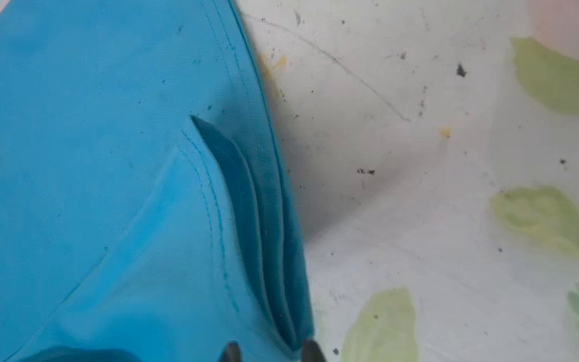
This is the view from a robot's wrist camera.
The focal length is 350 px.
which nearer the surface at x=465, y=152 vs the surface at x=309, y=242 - the surface at x=465, y=152
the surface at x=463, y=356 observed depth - 0.159 metres
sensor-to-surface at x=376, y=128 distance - 0.172 metres
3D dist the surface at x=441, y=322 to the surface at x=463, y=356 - 0.015 metres
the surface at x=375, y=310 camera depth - 0.173 metres
